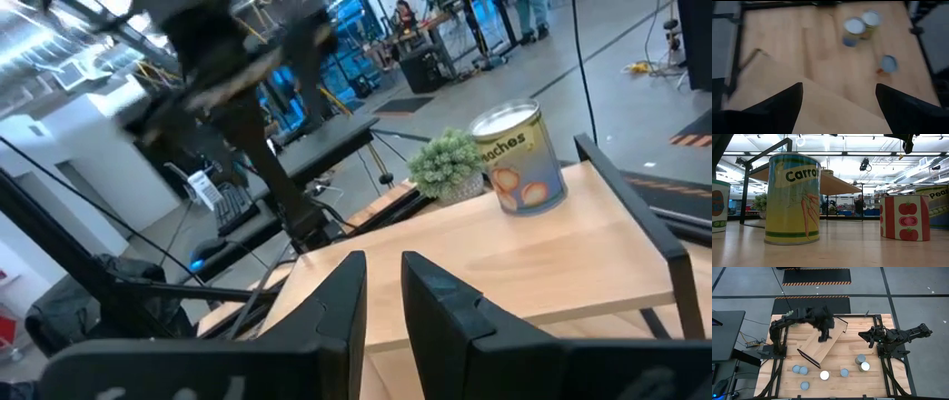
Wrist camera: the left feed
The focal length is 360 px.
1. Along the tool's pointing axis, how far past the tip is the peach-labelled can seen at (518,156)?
Around 9.3 in forward.
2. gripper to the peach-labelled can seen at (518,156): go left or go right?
Going by the photo, right.
